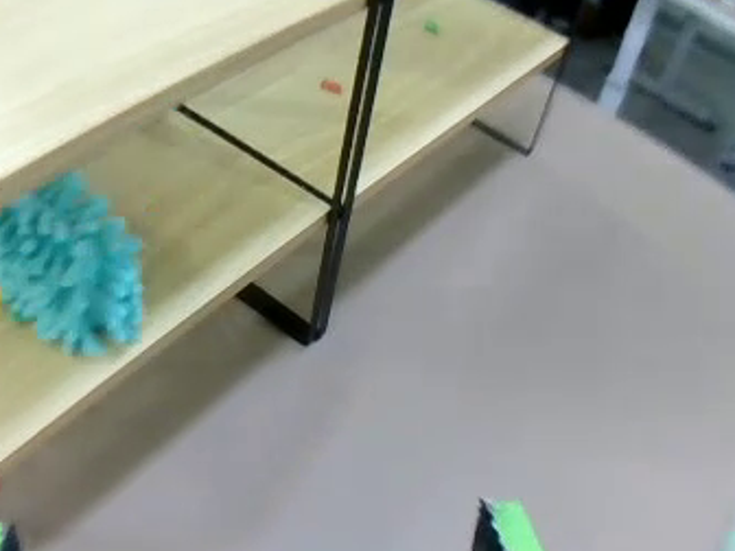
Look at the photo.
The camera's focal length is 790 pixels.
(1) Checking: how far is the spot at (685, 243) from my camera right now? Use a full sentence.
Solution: The spot at (685, 243) lies at roughly 896 millimeters from the camera.
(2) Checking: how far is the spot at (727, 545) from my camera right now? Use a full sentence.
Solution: The spot at (727, 545) lies at roughly 791 millimeters from the camera.
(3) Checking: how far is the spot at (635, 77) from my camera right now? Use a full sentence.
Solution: The spot at (635, 77) lies at roughly 2922 millimeters from the camera.
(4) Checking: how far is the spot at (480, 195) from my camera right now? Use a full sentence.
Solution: The spot at (480, 195) lies at roughly 878 millimeters from the camera.
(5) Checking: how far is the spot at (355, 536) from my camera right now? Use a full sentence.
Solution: The spot at (355, 536) lies at roughly 578 millimeters from the camera.
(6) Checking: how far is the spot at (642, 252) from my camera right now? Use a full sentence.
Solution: The spot at (642, 252) lies at roughly 870 millimeters from the camera.
